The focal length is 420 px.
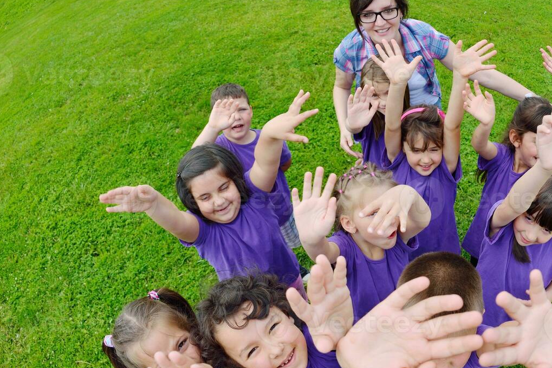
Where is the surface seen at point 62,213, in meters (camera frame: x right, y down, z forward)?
(-2.47, 0.36, 5.13)

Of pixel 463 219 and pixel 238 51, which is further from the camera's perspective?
pixel 238 51

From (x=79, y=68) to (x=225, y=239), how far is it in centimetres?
574

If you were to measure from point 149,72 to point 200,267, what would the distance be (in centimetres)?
367

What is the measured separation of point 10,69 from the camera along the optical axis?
8.12 meters

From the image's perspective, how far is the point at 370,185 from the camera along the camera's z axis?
236 cm

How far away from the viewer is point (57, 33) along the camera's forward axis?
856cm

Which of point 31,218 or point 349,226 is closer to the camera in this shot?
point 349,226

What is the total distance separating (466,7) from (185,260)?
621 centimetres

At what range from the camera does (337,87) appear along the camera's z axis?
3532 millimetres

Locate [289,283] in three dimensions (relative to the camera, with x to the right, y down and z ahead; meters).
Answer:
(0.10, 0.71, 2.90)

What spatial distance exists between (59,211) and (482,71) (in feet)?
15.5

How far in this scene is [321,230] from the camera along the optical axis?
79.9 inches

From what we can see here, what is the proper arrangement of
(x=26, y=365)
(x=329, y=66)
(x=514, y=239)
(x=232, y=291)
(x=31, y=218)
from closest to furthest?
(x=232, y=291) → (x=514, y=239) → (x=26, y=365) → (x=31, y=218) → (x=329, y=66)

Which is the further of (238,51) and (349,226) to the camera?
(238,51)

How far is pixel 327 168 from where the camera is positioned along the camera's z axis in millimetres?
4860

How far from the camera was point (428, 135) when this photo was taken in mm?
2689

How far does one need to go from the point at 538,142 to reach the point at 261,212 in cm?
167

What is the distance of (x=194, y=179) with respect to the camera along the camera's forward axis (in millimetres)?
2612

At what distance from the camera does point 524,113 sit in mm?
2735

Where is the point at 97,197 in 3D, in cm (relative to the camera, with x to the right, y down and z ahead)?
(-211, 18, 522)

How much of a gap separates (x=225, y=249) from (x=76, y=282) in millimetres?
2534

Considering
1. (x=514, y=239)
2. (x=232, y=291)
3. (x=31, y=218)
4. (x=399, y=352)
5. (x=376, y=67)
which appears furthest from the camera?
(x=31, y=218)
